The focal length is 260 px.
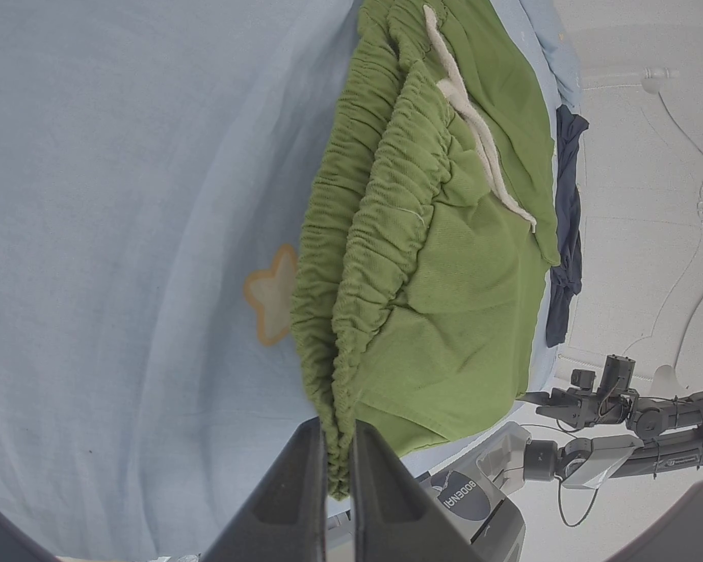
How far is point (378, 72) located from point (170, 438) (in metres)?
0.159

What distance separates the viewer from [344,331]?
0.288ft

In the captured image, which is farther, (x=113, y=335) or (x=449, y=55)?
(x=449, y=55)

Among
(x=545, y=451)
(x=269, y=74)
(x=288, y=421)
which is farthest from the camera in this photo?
(x=545, y=451)

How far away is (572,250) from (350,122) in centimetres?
60.8

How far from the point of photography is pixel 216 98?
0.070 m

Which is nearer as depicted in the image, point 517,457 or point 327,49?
point 327,49

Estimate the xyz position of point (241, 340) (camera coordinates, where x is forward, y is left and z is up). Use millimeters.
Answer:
(88, 39, -21)

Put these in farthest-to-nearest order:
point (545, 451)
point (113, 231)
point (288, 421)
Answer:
point (545, 451), point (288, 421), point (113, 231)

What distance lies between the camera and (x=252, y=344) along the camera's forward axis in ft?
0.300

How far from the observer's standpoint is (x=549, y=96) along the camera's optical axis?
0.465 m

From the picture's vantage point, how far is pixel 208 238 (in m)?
0.076

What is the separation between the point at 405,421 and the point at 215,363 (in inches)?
3.96

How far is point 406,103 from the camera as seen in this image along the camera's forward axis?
8.7 centimetres

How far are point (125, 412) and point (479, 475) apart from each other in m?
0.383

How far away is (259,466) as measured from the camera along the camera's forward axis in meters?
0.097

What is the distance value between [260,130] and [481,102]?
15.5 cm

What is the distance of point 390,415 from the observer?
123 millimetres

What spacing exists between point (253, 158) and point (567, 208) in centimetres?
66.9

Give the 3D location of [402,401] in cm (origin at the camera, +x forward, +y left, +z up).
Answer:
(12.0, -2.5, -5.8)

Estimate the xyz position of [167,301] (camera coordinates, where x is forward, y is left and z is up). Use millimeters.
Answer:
(70, 56, -6)

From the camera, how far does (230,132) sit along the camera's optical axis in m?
0.075

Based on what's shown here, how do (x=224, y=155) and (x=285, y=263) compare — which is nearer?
(x=224, y=155)
